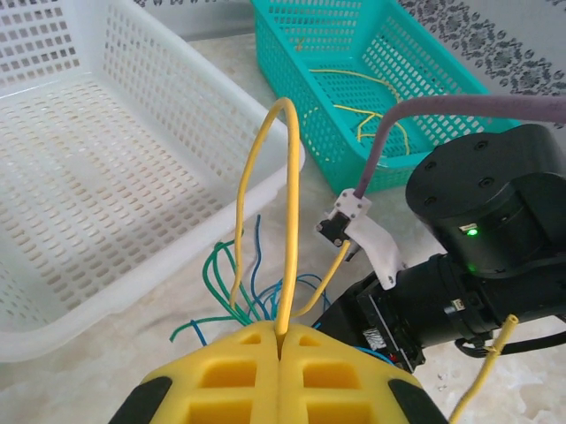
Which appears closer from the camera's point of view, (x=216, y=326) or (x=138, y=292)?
(x=138, y=292)

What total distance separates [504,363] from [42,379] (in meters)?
0.418

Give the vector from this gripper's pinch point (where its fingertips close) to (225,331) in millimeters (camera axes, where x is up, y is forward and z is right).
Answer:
(-68, 209, -45)

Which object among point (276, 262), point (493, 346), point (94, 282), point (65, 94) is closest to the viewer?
point (493, 346)

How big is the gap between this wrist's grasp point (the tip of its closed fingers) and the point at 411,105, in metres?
0.108

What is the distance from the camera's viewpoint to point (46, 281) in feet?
0.934

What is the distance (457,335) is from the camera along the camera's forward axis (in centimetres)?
22.3

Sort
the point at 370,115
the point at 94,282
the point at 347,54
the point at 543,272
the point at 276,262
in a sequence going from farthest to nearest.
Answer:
the point at 347,54, the point at 370,115, the point at 276,262, the point at 94,282, the point at 543,272

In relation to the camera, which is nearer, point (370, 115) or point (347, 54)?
point (370, 115)

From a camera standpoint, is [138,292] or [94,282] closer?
[138,292]

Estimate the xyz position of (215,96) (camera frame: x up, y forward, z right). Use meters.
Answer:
(0.115, 0.338, -0.060)

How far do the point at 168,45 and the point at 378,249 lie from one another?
0.286 meters

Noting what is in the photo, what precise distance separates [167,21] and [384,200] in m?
0.425

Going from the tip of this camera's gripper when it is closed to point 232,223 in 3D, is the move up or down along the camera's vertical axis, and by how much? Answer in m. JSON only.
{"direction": "up", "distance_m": 0.029}

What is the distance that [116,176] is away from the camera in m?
0.357

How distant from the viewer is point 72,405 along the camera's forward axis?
0.811ft

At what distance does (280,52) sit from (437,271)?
1.083 ft

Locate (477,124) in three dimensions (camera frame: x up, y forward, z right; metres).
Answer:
(0.120, 0.458, 0.266)

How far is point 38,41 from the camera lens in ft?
1.235

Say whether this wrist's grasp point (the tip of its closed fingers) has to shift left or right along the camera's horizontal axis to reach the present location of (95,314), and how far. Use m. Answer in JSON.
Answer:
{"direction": "left", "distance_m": 0.101}

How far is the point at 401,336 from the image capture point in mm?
233

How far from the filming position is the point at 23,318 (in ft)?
0.748

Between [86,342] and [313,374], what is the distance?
264 mm

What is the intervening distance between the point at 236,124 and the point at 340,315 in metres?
0.199

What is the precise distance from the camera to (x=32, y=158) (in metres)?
0.345

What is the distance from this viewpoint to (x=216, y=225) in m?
0.238

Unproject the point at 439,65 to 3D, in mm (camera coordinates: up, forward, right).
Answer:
(214, 494, 232)
